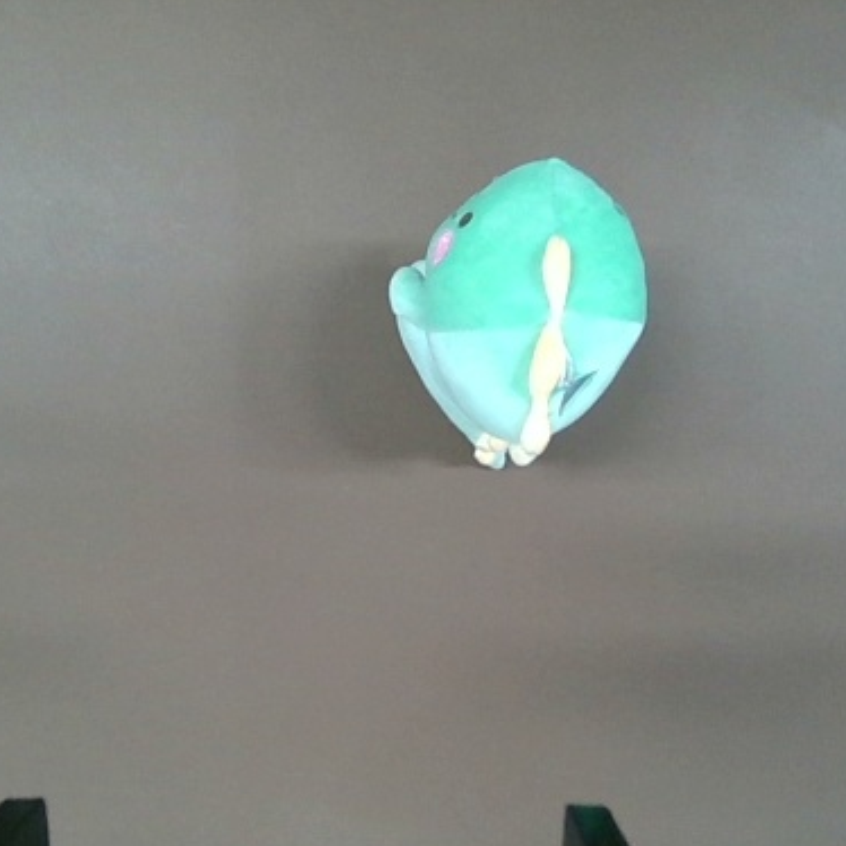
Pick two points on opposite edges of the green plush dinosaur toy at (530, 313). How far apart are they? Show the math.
Actual size ≈ 10.9 cm
Endpoints: (446, 223), (603, 392)
Size in pixels = sqrt((603 - 446)^2 + (392 - 223)^2) = 231 px
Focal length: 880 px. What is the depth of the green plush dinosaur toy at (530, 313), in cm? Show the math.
Distance = focal length * actual size / size in pixels = 880 * 10.9 / 231 = 41.5 cm
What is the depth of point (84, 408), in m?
0.565
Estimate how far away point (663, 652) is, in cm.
58.5
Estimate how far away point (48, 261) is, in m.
0.549
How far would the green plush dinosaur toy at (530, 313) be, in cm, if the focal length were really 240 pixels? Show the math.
Distance = focal length * actual size / size in pixels = 240 * 10.9 / 231 = 11.3 cm
